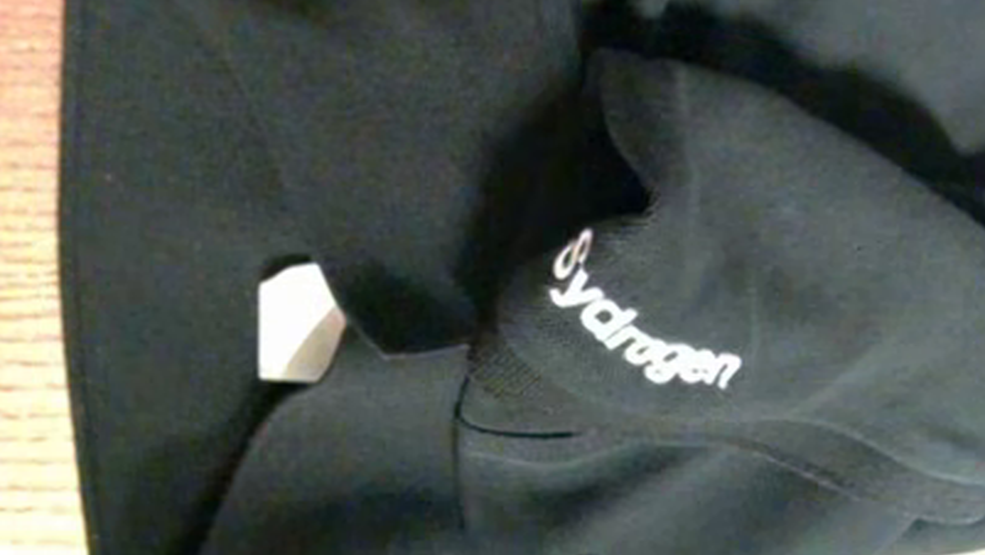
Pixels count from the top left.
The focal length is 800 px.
Do you think the white tag is narrow enough for the gripper fingers if they open to 3.9 centimetres?
(a) No
(b) Yes
-> (b)
If the robot picked up the white tag and carried it over to the black fabric located at (423, 72), would it move up or down in the image?
(a) up
(b) down
-> (a)
